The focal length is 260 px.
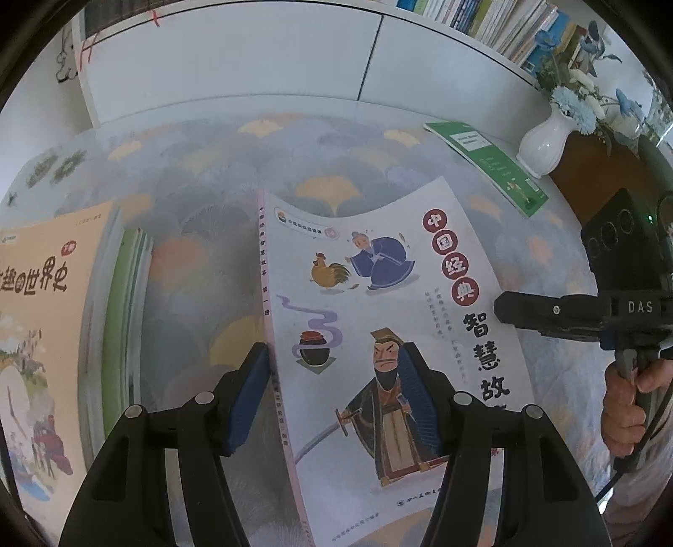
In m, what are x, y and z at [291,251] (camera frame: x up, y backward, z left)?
(0.020, -0.168, 0.028)

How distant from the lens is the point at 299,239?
6.94 inches

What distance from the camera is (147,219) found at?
0.576 ft

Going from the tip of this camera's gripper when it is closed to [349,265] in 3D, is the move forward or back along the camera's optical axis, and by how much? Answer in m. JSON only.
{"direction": "forward", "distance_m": 0.046}

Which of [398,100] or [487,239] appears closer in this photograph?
[487,239]

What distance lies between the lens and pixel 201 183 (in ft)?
0.670

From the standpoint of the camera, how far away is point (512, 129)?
0.403 metres

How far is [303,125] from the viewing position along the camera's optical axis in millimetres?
280

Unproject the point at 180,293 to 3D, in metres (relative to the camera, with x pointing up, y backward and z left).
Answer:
(-0.008, -0.153, 0.104)

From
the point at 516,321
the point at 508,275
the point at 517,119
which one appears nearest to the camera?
the point at 516,321

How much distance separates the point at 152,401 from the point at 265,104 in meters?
0.381

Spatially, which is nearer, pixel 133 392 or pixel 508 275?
pixel 133 392

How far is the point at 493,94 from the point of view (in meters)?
0.332

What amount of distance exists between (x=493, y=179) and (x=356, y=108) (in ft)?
0.768

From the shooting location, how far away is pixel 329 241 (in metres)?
0.185

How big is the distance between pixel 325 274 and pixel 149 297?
0.412 ft

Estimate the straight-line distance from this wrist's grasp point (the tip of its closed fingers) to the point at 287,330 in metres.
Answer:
0.029

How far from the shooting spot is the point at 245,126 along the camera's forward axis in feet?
0.866

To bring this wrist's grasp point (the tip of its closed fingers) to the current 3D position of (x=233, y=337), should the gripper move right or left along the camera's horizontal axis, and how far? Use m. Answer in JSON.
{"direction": "left", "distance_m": 0.061}

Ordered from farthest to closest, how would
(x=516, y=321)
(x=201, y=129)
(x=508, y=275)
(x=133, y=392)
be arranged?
(x=201, y=129) → (x=508, y=275) → (x=516, y=321) → (x=133, y=392)

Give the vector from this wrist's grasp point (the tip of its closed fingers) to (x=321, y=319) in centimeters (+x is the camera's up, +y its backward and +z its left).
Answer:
(1.3, -2.2, 0.7)

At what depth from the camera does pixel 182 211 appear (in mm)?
185

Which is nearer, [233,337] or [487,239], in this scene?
[233,337]

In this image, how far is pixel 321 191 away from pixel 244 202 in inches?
2.67

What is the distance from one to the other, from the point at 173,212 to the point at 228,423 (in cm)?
18.7

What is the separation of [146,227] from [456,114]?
0.535 metres

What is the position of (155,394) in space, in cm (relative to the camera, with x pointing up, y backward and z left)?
(-6.9, -12.0, 11.0)
